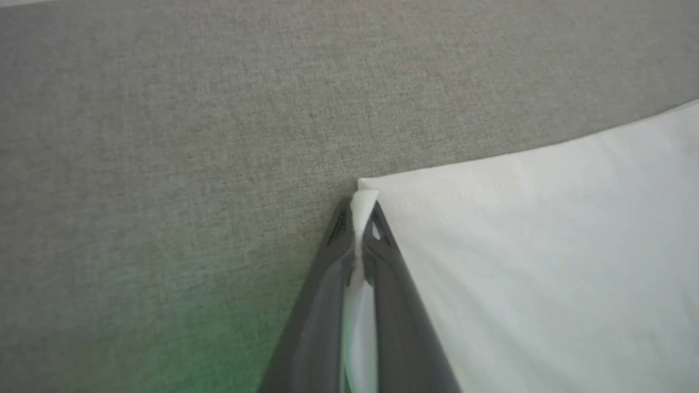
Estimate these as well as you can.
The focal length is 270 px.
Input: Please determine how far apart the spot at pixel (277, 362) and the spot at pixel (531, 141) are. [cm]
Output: About 12.9 centimetres.
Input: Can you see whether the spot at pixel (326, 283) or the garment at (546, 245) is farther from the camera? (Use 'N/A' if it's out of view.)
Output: The garment at (546, 245) is deeper.
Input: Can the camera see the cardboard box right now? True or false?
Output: False.
